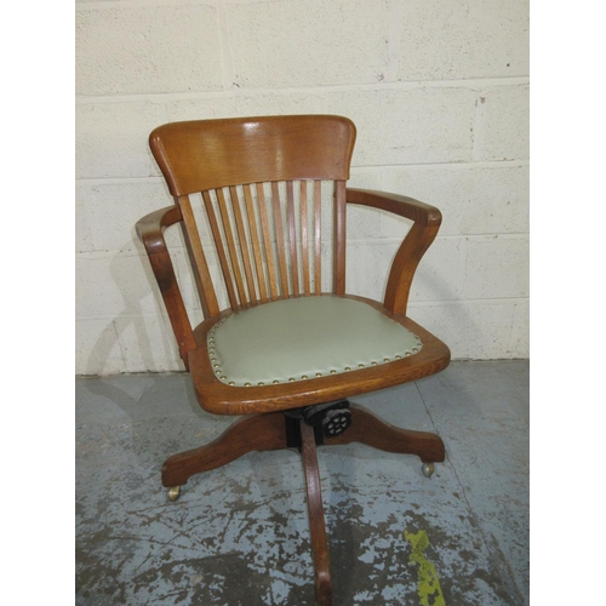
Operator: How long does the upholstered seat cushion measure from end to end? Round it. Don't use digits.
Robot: thirty-nine centimetres
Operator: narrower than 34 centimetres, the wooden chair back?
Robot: no
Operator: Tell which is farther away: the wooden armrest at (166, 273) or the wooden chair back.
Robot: the wooden chair back
